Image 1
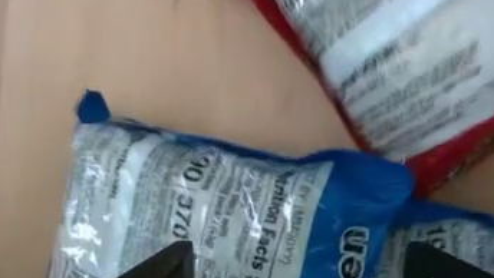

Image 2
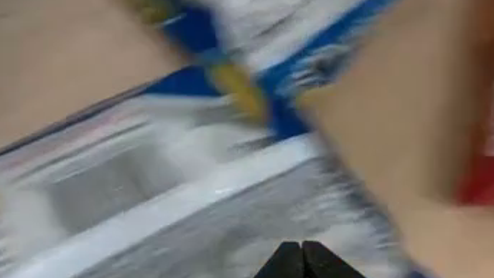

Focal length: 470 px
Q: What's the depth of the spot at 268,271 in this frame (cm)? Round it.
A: Roughly 9 cm
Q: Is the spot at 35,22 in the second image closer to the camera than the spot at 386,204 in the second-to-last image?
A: No
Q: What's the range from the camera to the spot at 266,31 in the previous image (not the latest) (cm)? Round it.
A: Roughly 17 cm
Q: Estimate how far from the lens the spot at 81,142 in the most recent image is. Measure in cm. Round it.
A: Roughly 15 cm
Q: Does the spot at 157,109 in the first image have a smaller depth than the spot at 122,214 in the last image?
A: No
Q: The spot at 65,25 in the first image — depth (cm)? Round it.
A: Roughly 19 cm
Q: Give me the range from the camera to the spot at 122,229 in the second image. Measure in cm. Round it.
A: Roughly 14 cm
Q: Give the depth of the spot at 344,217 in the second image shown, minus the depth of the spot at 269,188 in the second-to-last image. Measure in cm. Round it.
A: 4 cm
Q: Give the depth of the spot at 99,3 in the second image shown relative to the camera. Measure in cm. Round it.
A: Roughly 16 cm
